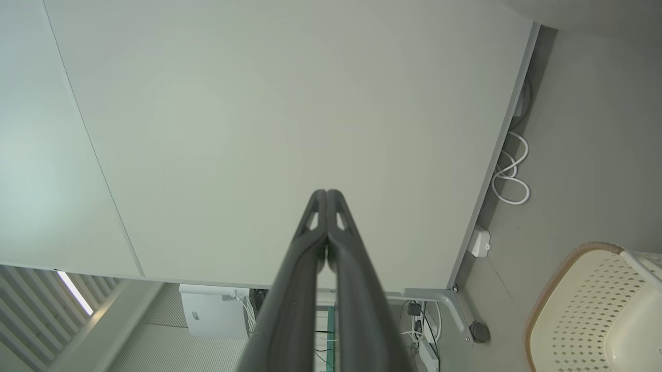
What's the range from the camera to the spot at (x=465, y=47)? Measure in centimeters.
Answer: Approx. 58.1cm.
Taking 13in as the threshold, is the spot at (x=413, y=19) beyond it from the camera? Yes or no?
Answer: Yes.
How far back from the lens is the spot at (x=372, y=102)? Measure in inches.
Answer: Approx. 25.4in.
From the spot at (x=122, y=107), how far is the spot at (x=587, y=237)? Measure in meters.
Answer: Approx. 1.134m.
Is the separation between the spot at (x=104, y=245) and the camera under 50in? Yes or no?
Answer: Yes.
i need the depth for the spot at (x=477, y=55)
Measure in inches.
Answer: Approx. 23.2in.
